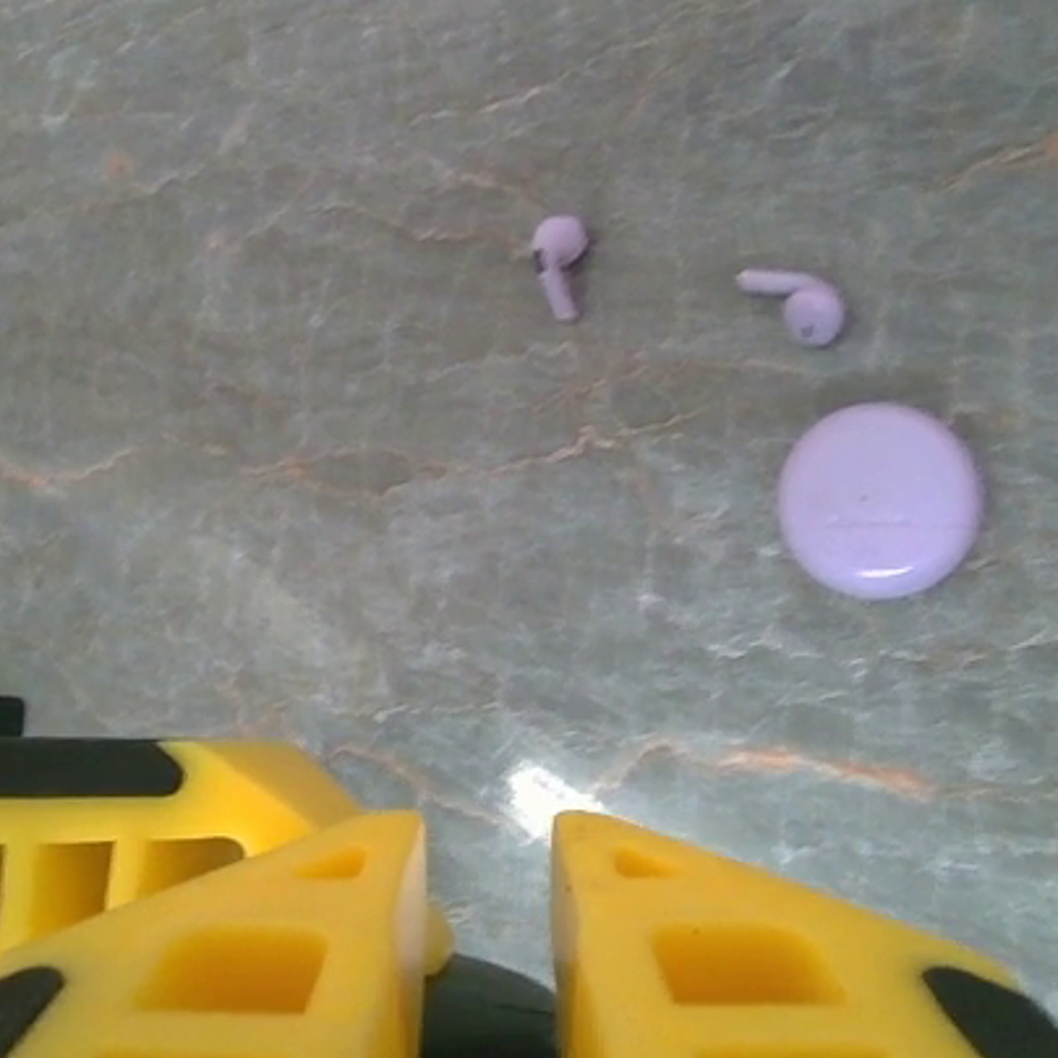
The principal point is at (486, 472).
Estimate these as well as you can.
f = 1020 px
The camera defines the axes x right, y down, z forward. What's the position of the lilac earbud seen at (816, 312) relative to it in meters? (0.088, -0.043, 0.272)
